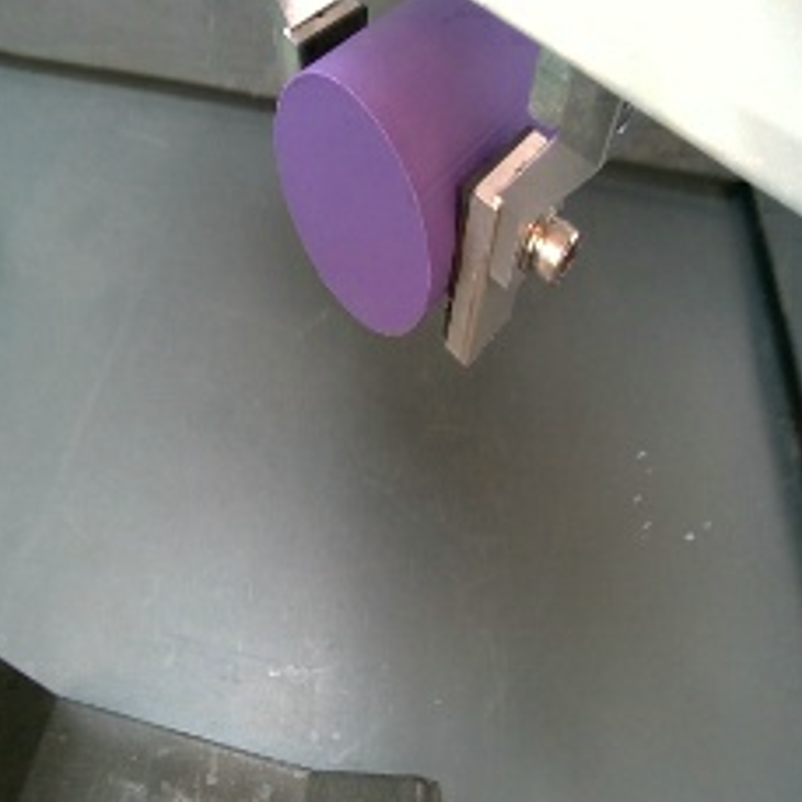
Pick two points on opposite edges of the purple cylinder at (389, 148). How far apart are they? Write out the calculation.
Actual size ≈ 4.5 cm
Edges: (282, 94), (461, 184)
Apparent size = √((461 − 282)² + (184 − 94)²) = 200 px
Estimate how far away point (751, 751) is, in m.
0.146
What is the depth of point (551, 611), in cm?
16.3
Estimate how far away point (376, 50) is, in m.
0.119
